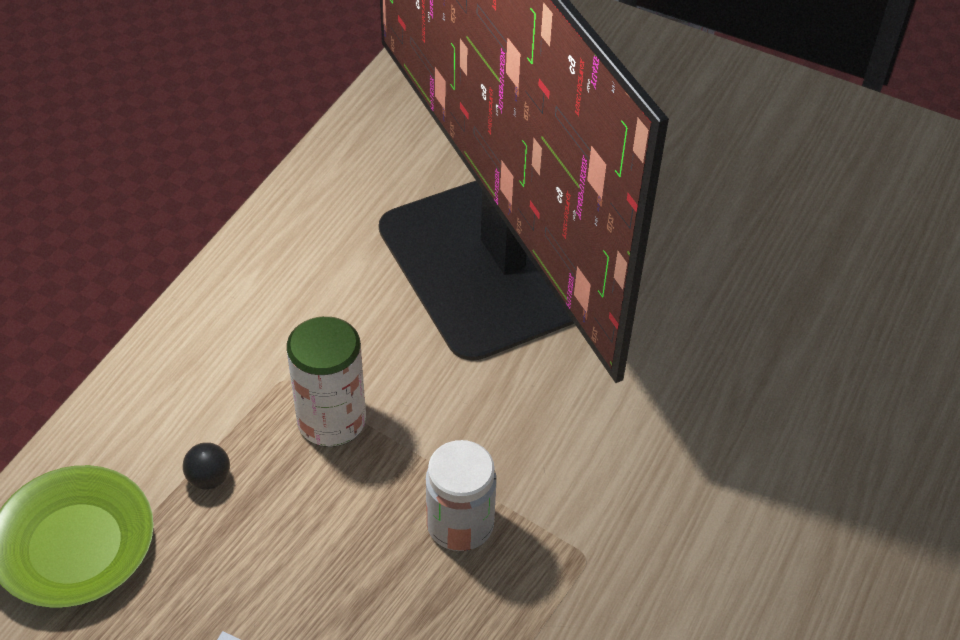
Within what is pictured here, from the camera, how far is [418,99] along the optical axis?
160.6cm

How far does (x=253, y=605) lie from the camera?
1195 millimetres

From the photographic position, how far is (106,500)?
4.095 ft

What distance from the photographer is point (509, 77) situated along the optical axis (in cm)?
120.3

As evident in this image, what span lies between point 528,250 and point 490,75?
17.2cm

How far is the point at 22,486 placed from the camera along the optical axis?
48.85 inches

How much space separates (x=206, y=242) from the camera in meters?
2.542

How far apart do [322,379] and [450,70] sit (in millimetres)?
337

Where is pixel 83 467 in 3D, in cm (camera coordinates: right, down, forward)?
(-36.2, 13.5, 125.5)

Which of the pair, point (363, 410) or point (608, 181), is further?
point (363, 410)

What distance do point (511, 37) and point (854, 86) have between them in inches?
24.81

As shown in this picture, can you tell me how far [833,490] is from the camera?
4.206 feet

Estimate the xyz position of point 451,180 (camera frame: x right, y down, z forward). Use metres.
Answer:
(-0.032, -0.155, 1.524)

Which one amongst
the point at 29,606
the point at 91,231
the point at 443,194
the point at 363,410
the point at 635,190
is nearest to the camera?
the point at 635,190

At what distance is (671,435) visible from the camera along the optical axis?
1317 millimetres

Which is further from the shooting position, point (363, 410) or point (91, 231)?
point (91, 231)

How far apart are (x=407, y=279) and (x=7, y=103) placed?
64.70 inches

